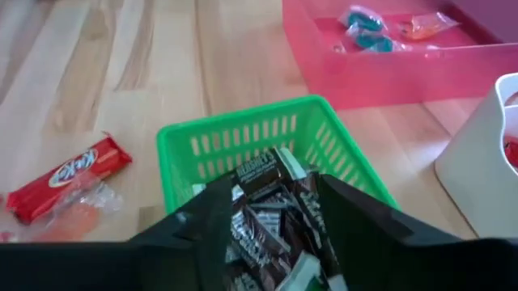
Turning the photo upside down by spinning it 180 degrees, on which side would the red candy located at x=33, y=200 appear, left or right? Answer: right
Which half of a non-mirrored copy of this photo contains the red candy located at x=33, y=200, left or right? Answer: left
